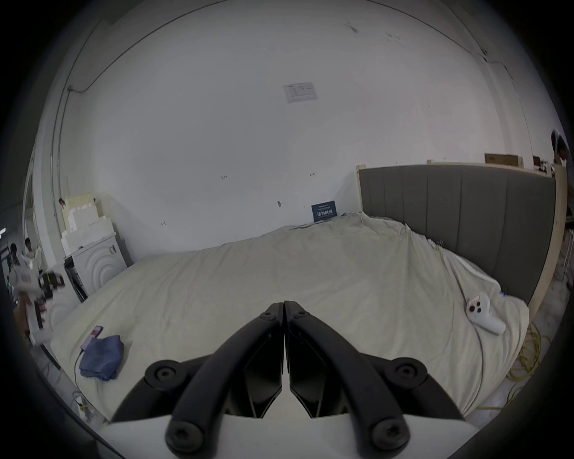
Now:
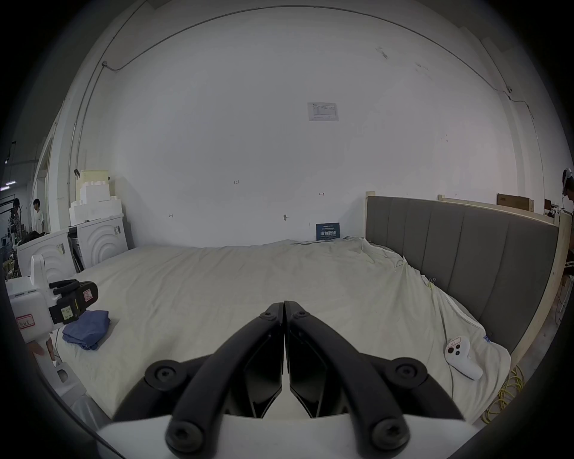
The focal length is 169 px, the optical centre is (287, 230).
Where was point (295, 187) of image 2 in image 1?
[284, 172]
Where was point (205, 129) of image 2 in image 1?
[183, 129]
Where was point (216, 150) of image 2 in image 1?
[198, 149]
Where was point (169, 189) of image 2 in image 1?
[157, 197]
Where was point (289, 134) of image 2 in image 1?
[270, 120]
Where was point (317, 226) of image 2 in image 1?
[313, 207]
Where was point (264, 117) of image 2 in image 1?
[241, 107]
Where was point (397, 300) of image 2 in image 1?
[410, 267]
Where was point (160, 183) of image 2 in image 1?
[146, 193]
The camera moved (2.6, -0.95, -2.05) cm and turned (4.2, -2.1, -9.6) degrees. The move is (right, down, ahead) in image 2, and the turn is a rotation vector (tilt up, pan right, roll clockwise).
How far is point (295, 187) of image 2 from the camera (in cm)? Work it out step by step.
In image 1: (284, 172)
Lens distortion: small
Without the rotation = (284, 172) rotated by (-4.2, 2.1, 9.6) degrees = (299, 186)
Disparity in x = 299 - 295 = 4 px, too small to triangulate
Estimated depth ~ 117.9 cm
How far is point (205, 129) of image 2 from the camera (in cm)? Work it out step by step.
In image 1: (183, 129)
Lens distortion: too large to triangulate
Estimated depth ~ 109.3 cm
